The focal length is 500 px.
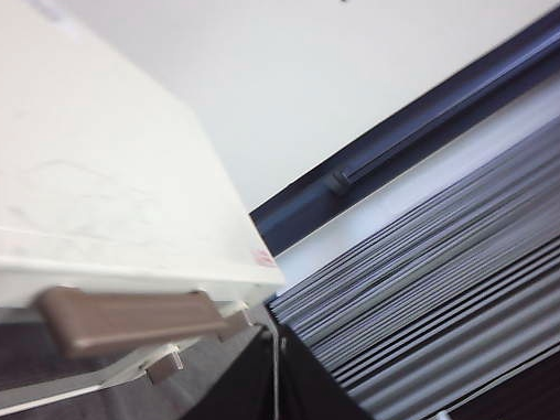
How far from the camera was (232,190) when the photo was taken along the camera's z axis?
46.3 cm

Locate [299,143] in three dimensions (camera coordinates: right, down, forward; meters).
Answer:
(0.055, -0.188, 1.426)

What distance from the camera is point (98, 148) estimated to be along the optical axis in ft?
0.866

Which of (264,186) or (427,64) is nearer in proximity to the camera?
(427,64)

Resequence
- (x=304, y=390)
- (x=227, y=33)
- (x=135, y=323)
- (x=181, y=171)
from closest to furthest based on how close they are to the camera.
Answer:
(x=304, y=390), (x=135, y=323), (x=181, y=171), (x=227, y=33)

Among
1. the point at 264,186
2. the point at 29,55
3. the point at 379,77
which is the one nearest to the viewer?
the point at 29,55

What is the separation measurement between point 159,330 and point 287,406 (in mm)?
159

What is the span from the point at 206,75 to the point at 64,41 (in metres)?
0.675

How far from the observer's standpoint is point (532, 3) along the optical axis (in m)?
1.405

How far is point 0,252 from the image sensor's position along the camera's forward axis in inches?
6.26

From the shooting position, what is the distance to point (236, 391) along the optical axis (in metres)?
0.086

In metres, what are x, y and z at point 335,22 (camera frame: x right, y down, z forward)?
(0.116, -0.392, 1.060)

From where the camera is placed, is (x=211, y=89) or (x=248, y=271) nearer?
(x=248, y=271)

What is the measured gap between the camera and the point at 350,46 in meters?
1.161

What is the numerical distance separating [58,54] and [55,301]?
163 mm

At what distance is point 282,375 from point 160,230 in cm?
19.0

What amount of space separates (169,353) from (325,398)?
0.372 meters

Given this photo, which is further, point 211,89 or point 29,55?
point 211,89

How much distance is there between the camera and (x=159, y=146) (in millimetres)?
355

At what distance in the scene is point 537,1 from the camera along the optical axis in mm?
1402

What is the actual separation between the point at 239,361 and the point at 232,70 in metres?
0.954

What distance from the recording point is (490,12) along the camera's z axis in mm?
1366

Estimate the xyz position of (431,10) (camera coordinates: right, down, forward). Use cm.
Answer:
(36.2, -47.7, 121.5)
